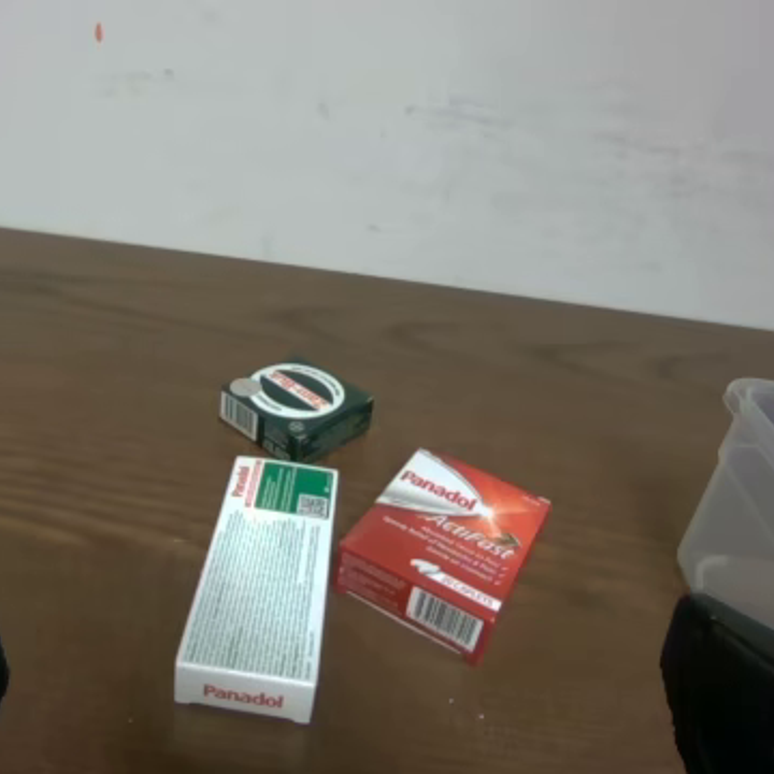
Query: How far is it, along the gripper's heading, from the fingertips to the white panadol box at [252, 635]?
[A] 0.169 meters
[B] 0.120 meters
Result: [B]
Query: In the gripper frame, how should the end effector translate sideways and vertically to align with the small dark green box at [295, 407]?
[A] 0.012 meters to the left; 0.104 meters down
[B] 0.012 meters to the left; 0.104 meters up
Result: [A]
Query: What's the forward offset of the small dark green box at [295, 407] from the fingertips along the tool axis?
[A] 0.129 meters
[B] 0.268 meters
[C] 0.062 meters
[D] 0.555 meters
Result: [B]
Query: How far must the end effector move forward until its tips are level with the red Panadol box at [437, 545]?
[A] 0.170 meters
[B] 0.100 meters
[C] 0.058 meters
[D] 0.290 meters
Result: [A]
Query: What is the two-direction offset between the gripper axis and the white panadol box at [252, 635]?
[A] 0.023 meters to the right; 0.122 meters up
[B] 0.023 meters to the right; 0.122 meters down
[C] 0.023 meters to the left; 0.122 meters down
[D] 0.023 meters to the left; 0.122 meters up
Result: [C]
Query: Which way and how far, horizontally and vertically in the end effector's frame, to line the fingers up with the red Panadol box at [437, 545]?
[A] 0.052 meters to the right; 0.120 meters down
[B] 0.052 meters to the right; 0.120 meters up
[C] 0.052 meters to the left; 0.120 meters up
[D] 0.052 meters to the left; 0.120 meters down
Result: [A]
